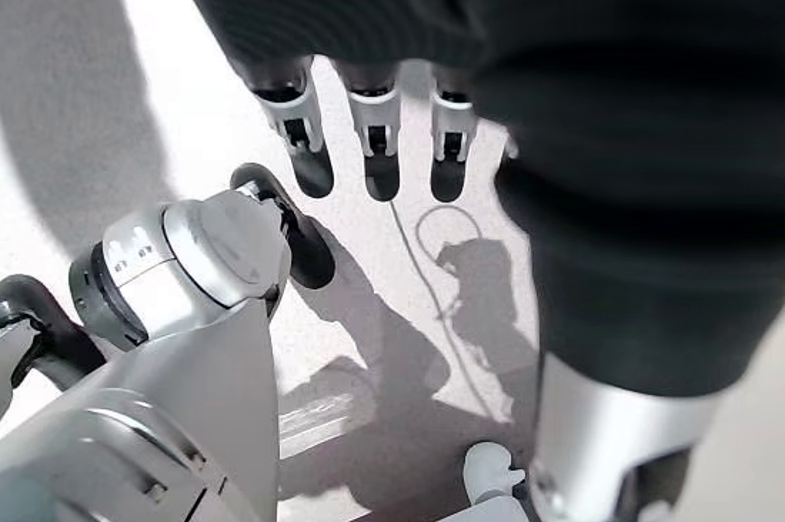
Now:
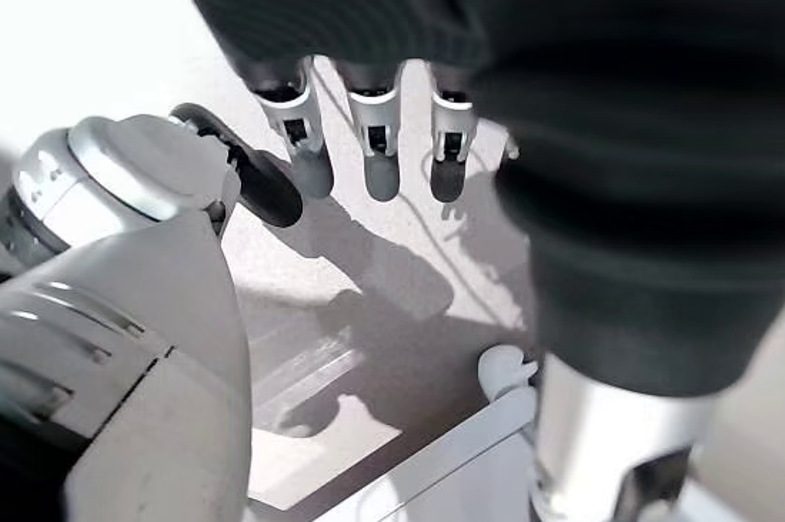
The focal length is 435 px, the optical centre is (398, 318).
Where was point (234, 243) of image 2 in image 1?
hidden
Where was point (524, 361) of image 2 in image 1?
[511, 466]
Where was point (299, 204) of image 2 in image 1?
[330, 272]
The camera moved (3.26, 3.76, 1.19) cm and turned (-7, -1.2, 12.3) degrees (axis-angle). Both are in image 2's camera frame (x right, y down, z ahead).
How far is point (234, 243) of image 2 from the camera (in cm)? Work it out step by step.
In image 1: hidden, so can't triangulate
Depth by eye ≈ 66.5 cm
